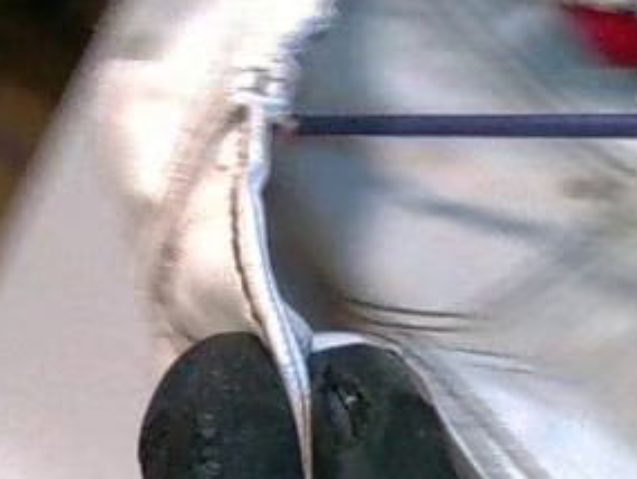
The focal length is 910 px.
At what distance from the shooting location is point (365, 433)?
71 mm

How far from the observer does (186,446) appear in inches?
2.73

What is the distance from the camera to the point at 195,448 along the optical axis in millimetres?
69

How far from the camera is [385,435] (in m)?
0.071

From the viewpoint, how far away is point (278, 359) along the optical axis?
81 millimetres
